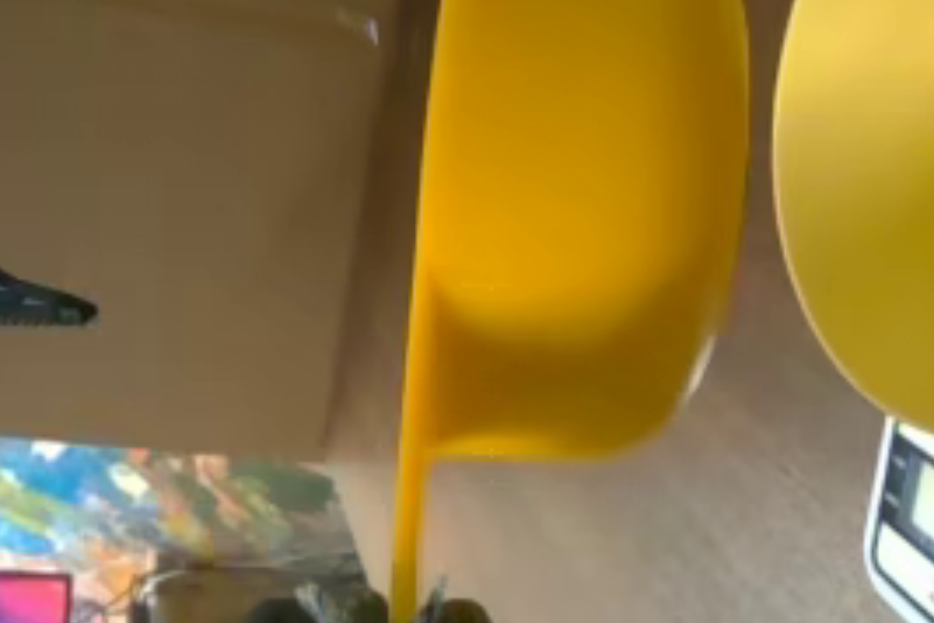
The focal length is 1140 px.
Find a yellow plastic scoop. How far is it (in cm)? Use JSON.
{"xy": [589, 68], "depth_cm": 10.9}
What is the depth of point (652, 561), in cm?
43.9
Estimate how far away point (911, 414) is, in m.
0.190
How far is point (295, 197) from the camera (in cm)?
100.5
